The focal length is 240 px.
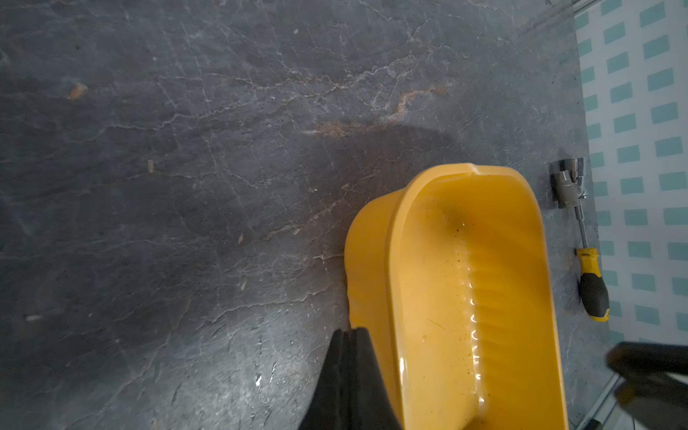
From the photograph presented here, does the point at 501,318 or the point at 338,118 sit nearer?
the point at 338,118

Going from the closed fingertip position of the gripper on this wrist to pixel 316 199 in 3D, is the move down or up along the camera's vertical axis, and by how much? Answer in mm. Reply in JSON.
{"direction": "up", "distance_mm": 57}

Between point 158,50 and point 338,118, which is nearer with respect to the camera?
point 158,50

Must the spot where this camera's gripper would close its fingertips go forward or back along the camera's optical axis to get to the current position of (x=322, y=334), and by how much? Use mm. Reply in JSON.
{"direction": "forward", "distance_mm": 63}

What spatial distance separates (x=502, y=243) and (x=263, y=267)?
7.93 inches

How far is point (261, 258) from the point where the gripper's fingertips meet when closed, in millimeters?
73

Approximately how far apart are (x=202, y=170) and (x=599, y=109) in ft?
2.52

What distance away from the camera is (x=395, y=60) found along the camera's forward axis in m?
0.21

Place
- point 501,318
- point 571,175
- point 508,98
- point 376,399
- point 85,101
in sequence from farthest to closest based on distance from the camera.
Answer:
point 571,175 → point 508,98 → point 501,318 → point 85,101 → point 376,399

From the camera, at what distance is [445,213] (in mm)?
228

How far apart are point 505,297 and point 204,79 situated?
10.86 inches

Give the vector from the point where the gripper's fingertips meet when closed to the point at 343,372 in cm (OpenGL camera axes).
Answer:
(-0.1, 0.4, 2.3)

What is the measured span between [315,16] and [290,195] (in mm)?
125

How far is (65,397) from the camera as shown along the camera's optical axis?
99mm

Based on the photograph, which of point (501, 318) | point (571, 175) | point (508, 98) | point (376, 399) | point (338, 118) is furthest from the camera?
point (571, 175)

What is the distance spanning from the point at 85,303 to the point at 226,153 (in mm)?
88

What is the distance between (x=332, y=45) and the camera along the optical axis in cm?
18.0

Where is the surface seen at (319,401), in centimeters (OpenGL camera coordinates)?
(-0.7, -4.8, -6.4)

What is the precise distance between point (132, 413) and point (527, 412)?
0.28 meters

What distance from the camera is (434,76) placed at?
0.791 ft

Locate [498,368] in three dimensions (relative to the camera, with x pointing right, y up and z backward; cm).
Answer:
(14.0, -13.8, -22.1)

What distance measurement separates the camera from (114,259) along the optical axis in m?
0.11

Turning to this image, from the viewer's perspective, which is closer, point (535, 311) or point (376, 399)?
point (376, 399)

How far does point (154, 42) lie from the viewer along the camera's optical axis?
12.4cm

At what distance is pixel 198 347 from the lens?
4.86 inches

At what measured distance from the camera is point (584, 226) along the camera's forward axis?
397mm

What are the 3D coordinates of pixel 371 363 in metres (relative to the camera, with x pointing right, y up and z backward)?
(0.008, -0.044, -0.072)
